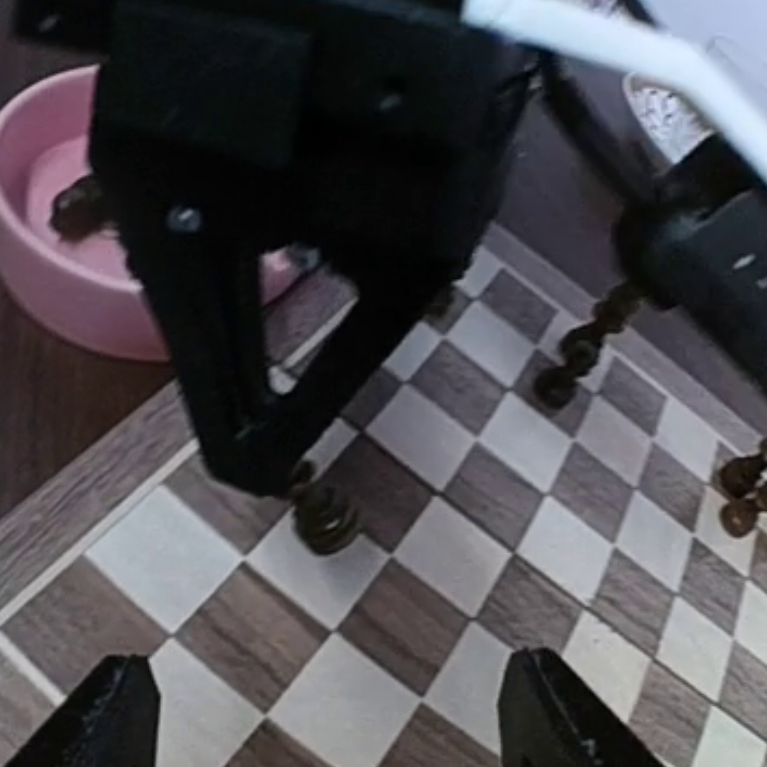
(1) how far ahead of the gripper tips is the pink bowl @ <79, 289> along its axis
Use mm.
Solution: 139 millimeters
(2) To aim straight at the pink bowl @ <79, 289>, how far up or down in the gripper's frame should the gripper travel? Use mm.
Solution: 2 millimeters up
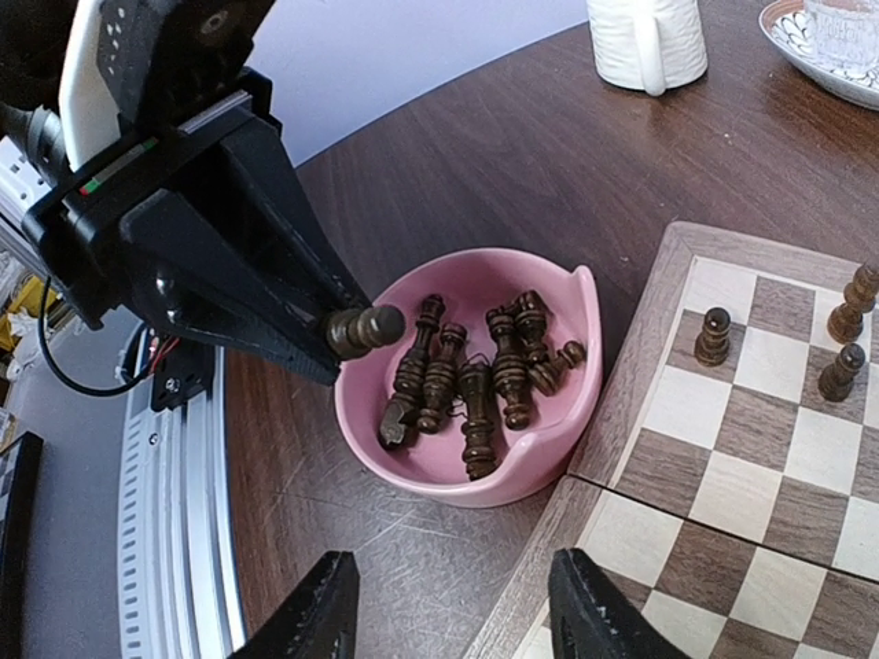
(3) how far ahead of the gripper tips is the glossy pink eared bowl @ <477, 280> along its axis
Use mm.
Solution: 176 millimeters
(4) To aim straight at the white mug @ <648, 41>, how far up or down in the gripper's frame should the gripper travel? Use mm.
Solution: 164 millimeters up
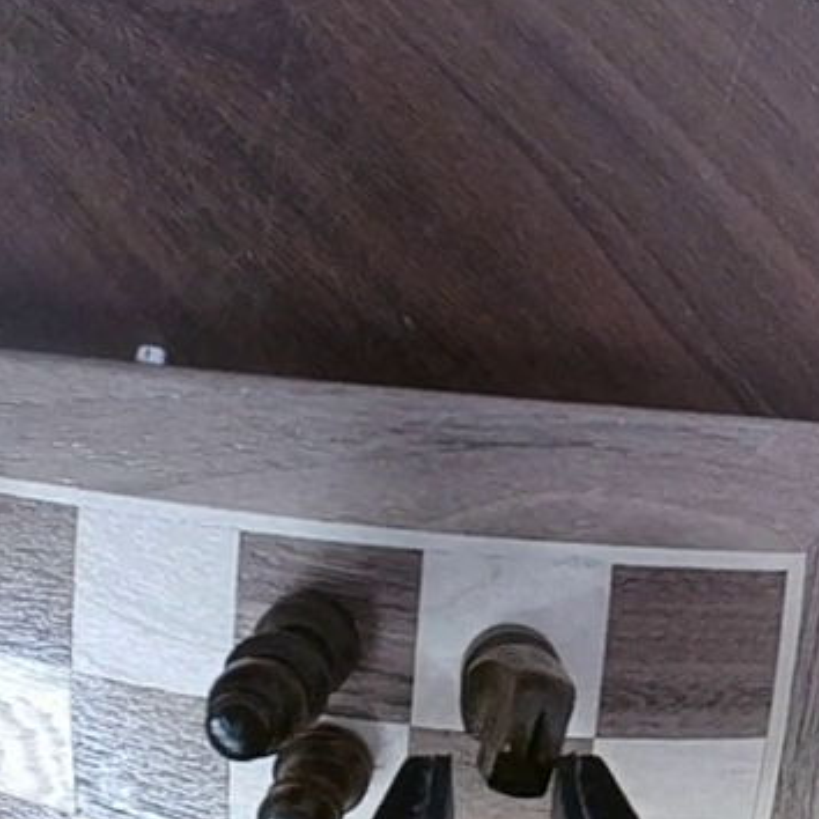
(5) how far ahead of the gripper tips is the dark pawn @ <322, 771> along its axis
Use mm.
Solution: 10 millimeters
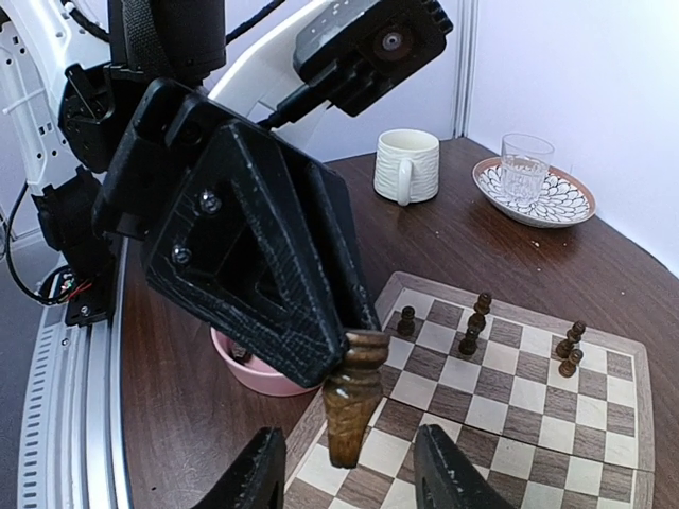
(6) how far ahead of the gripper tips is the glossy pink eared bowl @ <258, 376> along its axis
Use mm.
Solution: 142 millimeters
